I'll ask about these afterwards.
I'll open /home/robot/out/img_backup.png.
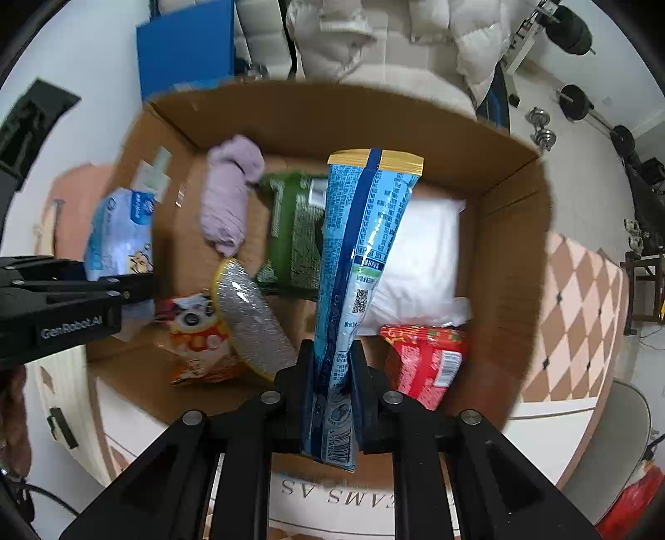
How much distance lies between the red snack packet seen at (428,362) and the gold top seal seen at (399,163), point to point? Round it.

roughly 6 inches

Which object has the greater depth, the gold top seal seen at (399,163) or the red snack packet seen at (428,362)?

the red snack packet

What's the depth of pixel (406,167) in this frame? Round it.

roughly 3 inches

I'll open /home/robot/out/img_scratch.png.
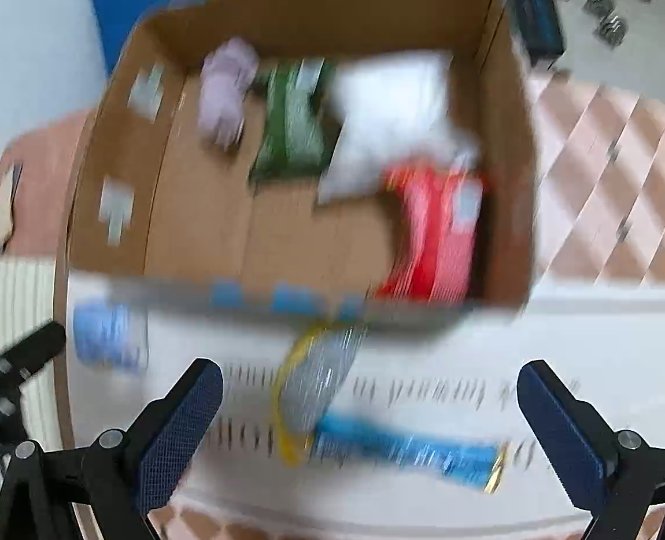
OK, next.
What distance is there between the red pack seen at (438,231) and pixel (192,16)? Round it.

roughly 12 inches

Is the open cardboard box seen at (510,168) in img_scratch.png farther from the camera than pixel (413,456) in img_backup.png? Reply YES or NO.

YES

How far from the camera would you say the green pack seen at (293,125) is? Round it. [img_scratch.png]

roughly 11 inches

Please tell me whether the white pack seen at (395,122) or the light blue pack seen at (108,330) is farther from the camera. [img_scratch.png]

the light blue pack

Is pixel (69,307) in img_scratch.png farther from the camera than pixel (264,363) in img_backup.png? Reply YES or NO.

YES

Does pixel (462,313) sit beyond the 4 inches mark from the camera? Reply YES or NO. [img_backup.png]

YES

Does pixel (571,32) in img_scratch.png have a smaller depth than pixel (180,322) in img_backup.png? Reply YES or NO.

NO

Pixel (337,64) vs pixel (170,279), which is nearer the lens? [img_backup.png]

pixel (170,279)

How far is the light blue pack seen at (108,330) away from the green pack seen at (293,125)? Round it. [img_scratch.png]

roughly 11 inches

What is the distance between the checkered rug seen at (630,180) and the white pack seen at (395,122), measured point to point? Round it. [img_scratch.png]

roughly 11 inches

